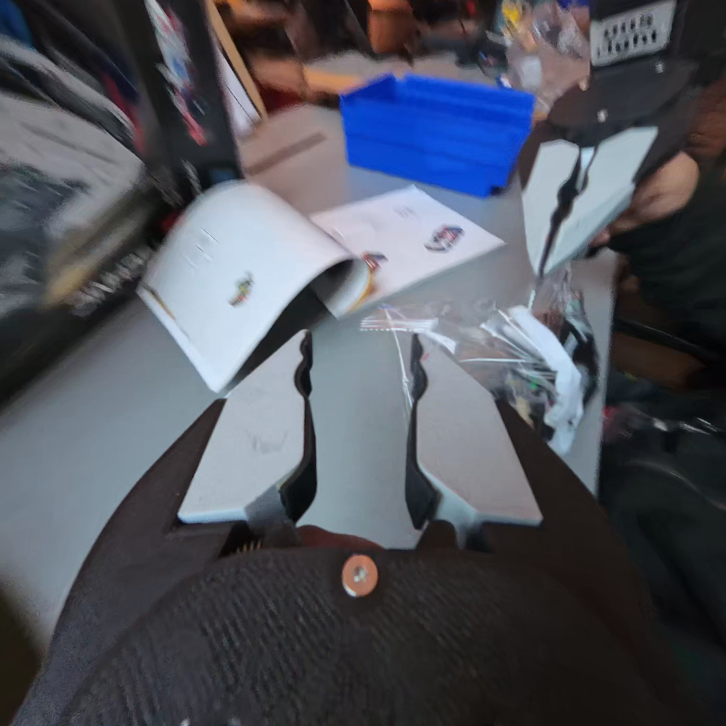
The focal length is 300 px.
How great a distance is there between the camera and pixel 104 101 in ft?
0.840

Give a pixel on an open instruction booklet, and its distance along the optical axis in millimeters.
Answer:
(243, 251), 280 millimeters

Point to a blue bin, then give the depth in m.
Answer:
[432,118], 0.453 m

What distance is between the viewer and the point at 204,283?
0.946ft

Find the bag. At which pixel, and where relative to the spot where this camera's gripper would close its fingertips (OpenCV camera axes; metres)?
[522,353], offset (0.092, 0.010, 0.022)

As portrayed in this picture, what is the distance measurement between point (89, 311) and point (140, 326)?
44mm

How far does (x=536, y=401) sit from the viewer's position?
17.3 cm

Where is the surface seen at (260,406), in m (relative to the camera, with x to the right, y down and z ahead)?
(-0.030, 0.013, 0.089)

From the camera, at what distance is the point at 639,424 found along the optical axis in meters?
0.277

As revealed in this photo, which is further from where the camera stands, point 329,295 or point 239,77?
point 239,77

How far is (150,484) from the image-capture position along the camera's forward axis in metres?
0.068

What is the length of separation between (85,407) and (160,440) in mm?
75

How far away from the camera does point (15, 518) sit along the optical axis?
0.200m

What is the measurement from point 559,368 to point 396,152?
0.506 m

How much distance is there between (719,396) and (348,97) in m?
0.630

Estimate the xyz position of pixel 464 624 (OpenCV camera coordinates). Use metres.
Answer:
(0.015, 0.038, 0.045)

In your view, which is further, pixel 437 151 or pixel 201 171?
pixel 437 151

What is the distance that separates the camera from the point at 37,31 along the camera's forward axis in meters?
0.208

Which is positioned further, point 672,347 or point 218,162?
point 672,347

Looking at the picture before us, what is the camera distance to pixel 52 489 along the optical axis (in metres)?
0.212
